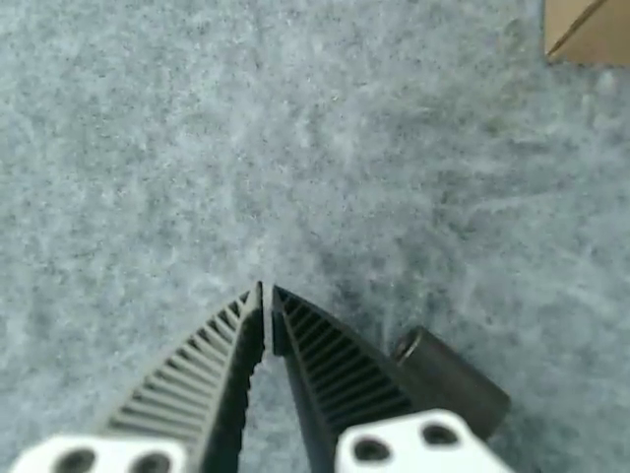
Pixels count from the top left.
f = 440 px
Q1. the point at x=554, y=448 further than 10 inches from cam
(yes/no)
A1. No

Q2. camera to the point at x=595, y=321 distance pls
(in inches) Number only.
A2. 5.7

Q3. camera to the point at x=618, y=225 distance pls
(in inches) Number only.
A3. 5.8

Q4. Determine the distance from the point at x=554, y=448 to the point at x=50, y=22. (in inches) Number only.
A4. 8.8

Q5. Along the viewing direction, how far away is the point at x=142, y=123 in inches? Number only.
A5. 6.0

